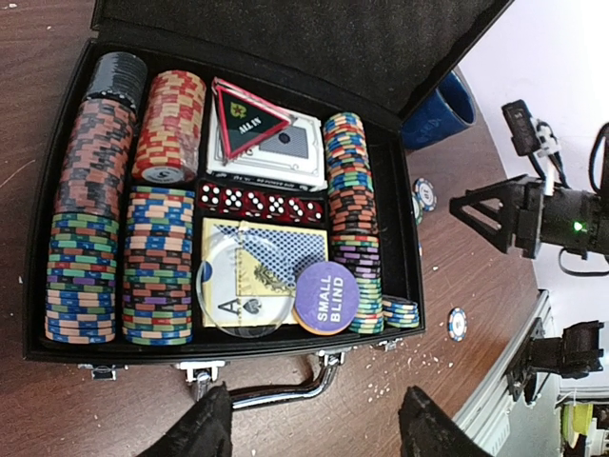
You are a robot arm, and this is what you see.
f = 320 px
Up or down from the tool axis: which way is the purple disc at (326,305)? down
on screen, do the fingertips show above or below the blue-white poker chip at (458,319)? below
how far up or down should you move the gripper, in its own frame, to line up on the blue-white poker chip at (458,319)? 0.151 meters down
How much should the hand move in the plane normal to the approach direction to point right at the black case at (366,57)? 0.043 meters right, 0.128 meters up
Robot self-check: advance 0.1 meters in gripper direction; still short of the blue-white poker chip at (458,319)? yes
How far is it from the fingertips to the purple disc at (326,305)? 0.113 meters
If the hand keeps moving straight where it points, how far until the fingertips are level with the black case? 0.228 meters
